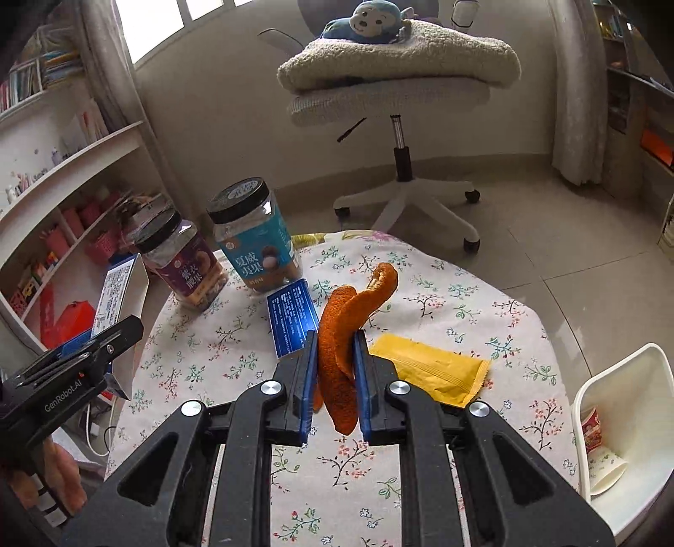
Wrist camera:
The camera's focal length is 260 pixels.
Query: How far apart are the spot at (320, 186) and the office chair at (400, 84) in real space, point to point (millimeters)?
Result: I'd say 824 millimetres.
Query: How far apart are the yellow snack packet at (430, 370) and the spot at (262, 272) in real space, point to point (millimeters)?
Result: I'd say 268 millimetres.
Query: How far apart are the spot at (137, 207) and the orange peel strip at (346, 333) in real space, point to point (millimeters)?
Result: I'd say 1269 millimetres.
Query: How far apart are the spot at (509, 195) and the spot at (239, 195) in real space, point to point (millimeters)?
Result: I'd say 1051 millimetres.
